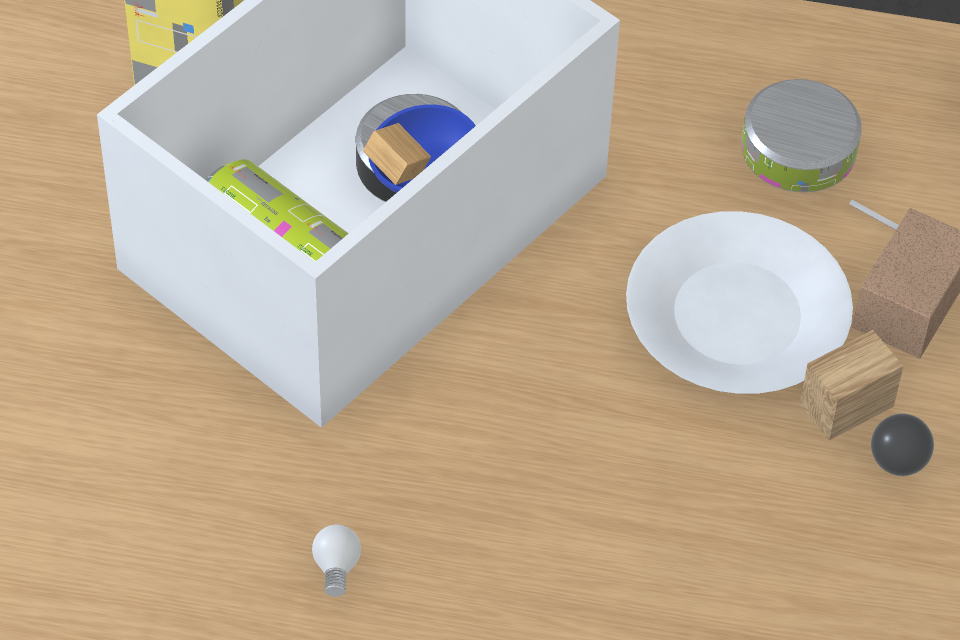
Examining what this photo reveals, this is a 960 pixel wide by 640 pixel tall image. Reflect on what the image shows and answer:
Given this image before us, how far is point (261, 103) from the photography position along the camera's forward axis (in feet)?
6.79

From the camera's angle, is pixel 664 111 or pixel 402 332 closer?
pixel 402 332

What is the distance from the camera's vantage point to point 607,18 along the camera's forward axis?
1.99 m

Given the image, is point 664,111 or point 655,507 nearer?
point 655,507

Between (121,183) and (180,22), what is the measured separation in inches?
5.50

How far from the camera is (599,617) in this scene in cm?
190.4

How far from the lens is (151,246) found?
2.00 m

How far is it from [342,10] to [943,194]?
45.6cm

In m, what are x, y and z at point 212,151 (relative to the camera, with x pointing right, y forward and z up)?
(-0.189, 2.053, 0.119)

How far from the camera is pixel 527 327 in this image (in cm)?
204.1

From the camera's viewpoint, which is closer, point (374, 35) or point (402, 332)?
point (402, 332)

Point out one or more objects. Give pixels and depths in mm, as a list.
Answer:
- box (911, 284): 2008 mm
- block (851, 384): 1958 mm

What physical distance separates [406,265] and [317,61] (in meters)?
0.22

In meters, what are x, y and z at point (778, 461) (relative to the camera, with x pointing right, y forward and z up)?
(0.203, 1.979, -0.096)

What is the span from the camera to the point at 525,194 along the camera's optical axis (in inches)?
79.87

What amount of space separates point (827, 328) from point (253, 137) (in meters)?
0.43

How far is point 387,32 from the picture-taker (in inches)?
84.77

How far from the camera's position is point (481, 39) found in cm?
210.6
